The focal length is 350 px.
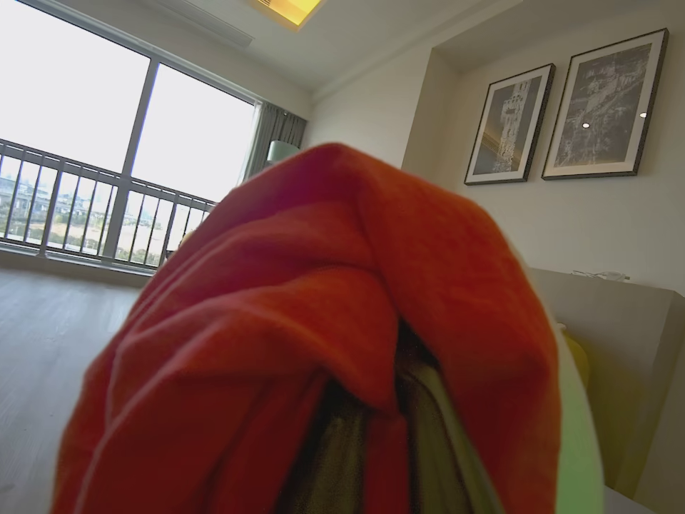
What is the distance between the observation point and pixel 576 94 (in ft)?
5.040

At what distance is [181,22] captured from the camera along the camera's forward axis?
9.785 feet

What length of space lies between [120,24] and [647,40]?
343.2cm

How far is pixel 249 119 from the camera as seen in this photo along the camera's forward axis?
349.1 cm

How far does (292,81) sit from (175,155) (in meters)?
1.265

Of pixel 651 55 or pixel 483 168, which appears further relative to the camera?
pixel 483 168

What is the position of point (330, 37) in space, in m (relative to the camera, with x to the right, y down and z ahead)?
(-0.088, -1.661, 2.681)

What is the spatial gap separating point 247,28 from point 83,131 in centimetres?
152.8

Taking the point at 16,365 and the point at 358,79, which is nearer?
the point at 16,365

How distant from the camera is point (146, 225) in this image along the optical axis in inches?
126.04

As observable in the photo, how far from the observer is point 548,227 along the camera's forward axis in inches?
59.48

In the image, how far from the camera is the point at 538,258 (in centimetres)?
151.9

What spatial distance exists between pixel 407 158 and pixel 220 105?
6.904 feet

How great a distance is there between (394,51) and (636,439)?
8.436 ft

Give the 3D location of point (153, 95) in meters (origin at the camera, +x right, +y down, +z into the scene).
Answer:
(-1.581, -1.362, 3.137)

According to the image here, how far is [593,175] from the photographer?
1395 mm

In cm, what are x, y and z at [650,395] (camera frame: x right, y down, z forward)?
(84.3, 38.2, 86.3)

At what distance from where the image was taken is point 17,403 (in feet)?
3.932

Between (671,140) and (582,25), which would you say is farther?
(582,25)

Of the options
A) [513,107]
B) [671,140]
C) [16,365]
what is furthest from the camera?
[513,107]

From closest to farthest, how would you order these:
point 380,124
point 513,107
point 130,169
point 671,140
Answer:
1. point 671,140
2. point 513,107
3. point 380,124
4. point 130,169

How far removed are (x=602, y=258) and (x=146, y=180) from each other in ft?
10.924

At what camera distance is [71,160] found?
115.47 inches
